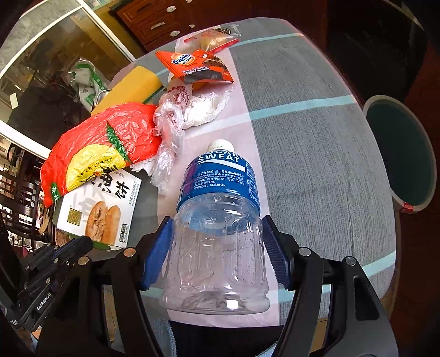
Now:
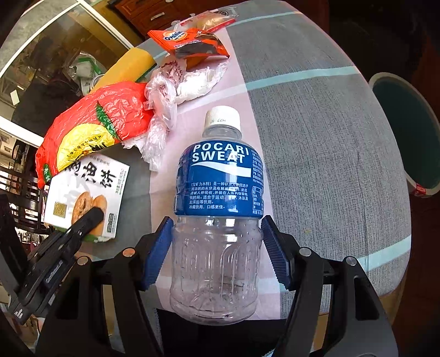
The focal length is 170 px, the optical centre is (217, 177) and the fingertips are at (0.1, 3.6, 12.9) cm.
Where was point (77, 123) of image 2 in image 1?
[87, 143]
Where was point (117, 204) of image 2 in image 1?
[129, 215]
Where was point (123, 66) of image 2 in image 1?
[132, 87]
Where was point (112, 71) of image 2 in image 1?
[119, 89]
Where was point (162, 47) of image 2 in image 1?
[171, 71]
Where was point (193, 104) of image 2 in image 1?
[199, 130]
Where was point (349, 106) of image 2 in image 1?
[344, 138]
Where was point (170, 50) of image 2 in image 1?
[178, 76]
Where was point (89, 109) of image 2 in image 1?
[99, 129]
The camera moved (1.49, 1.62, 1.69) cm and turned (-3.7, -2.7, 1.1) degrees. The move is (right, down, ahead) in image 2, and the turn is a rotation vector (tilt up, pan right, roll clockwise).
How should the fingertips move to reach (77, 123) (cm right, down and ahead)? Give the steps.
Same point in image 1: (87, 143)
Lens distortion: too large to triangulate
Depth by eye ≈ 12.3 cm
Right of the camera ≈ -14.4 cm
Down from the camera ≈ -5.5 cm
Offset = (right, down, depth) - fingertips = (-14.4, -5.5, 12.3) - (0.1, 3.6, 12.9) = (-14.5, -9.1, -0.6) cm
Between the fingers? no
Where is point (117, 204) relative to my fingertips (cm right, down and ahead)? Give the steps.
Same point in image 1: (129, 215)
Lens distortion: too large to triangulate
Depth by eye ≈ 17.6 cm
Right of the camera ≈ -12.1 cm
Down from the camera ≈ 3.2 cm
Offset = (right, down, depth) - fingertips = (-12.1, 3.2, 17.6) - (0.1, 3.6, 12.9) = (-12.2, -0.4, 4.7) cm
Between the fingers? no
